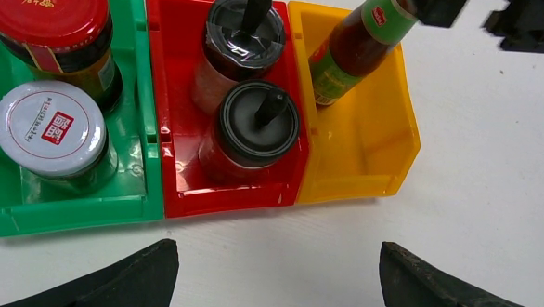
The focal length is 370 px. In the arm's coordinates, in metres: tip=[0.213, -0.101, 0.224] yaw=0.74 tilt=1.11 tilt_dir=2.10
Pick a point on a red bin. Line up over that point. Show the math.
Red bin: at (232, 196)
Going straight down, the gripper lands at: (195, 262)
Offset right in the picture: about 0.022 m
Offset up in the picture: about 0.056 m
Picture right, in the arm's axes = (cos(yaw), sin(yaw)) = (cos(0.74), sin(0.74)) = (0.738, 0.674)
Picture up, in the arm's axes = (-sin(yaw), cos(yaw)) = (-0.674, 0.738)
Move = offset right * picture right + offset up * picture up = 0.022 * (0.738, 0.674) + 0.056 * (-0.674, 0.738) = (-0.022, 0.056) m
New position = tip + move = (0.213, -0.101) + (-0.022, 0.056) = (0.191, -0.045) m
Length of the move = sqrt((-0.022)^2 + 0.056^2) = 0.060 m
Lined up already (within 0.02 m)? 0.060 >= 0.02, so no
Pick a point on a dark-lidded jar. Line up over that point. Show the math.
Dark-lidded jar: at (258, 122)
Going straight down, the gripper lands at: (195, 262)
Offset right in the picture: about 0.020 m
Offset up in the picture: about 0.094 m
Picture right, in the arm's axes = (cos(yaw), sin(yaw)) = (cos(0.74), sin(0.74)) = (0.738, 0.674)
Picture up, in the arm's axes = (-sin(yaw), cos(yaw)) = (-0.674, 0.738)
Move = offset right * picture right + offset up * picture up = 0.020 * (0.738, 0.674) + 0.094 * (-0.674, 0.738) = (-0.049, 0.083) m
New position = tip + move = (0.213, -0.101) + (-0.049, 0.083) = (0.164, -0.018) m
Length of the move = sqrt((-0.049)^2 + 0.083^2) = 0.096 m
Lined up already (within 0.02 m)? 0.096 >= 0.02, so no
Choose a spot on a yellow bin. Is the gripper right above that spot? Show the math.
Yellow bin: at (370, 162)
Going straight down, the gripper lands at: (195, 262)
Offset right in the picture: about 0.187 m
Offset up in the picture: about 0.115 m
Picture right, in the arm's axes = (cos(yaw), sin(yaw)) = (cos(0.74), sin(0.74)) = (0.738, 0.674)
Picture up, in the arm's axes = (-sin(yaw), cos(yaw)) = (-0.674, 0.738)
Move = offset right * picture right + offset up * picture up = 0.187 * (0.738, 0.674) + 0.115 * (-0.674, 0.738) = (0.060, 0.211) m
New position = tip + move = (0.213, -0.101) + (0.060, 0.211) = (0.273, 0.110) m
Length of the move = sqrt(0.060^2 + 0.211^2) = 0.219 m
Lined up (within 0.02 m)? 0.219 >= 0.02, so no
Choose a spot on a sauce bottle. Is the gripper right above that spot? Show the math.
Sauce bottle: at (355, 50)
Going straight down, the gripper lands at: (195, 262)
Offset right in the picture: about 0.104 m
Offset up in the picture: about 0.175 m
Picture right, in the arm's axes = (cos(yaw), sin(yaw)) = (cos(0.74), sin(0.74)) = (0.738, 0.674)
Picture up, in the arm's axes = (-sin(yaw), cos(yaw)) = (-0.674, 0.738)
Move = offset right * picture right + offset up * picture up = 0.104 * (0.738, 0.674) + 0.175 * (-0.674, 0.738) = (-0.041, 0.199) m
New position = tip + move = (0.213, -0.101) + (-0.041, 0.199) = (0.172, 0.098) m
Length of the move = sqrt((-0.041)^2 + 0.199^2) = 0.203 m
Lined up (within 0.02 m)? 0.203 >= 0.02, so no
